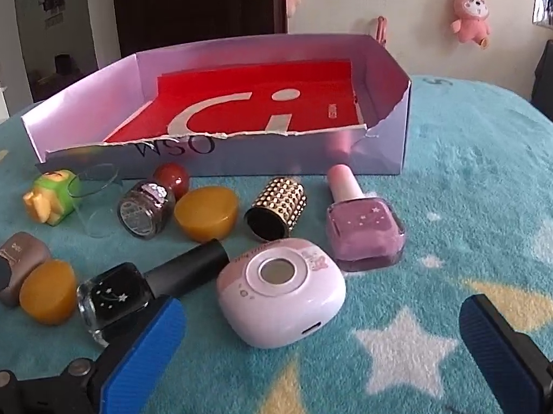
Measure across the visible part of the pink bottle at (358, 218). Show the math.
Physical size ≈ 3.4 cm
Edges: (327, 218), (397, 218)
Size in pixels = 397 - 327 = 70 px
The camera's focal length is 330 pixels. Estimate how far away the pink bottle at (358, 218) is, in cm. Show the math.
Distance = focal length · physical size / size in pixels = 330 · 3.4 / 70 = 16.0 cm
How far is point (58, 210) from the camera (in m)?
0.17
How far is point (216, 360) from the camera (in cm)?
11.7
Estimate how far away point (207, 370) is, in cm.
11.3
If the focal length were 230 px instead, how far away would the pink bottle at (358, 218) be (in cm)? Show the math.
Distance = focal length · physical size / size in pixels = 230 · 3.4 / 70 = 11.2 cm
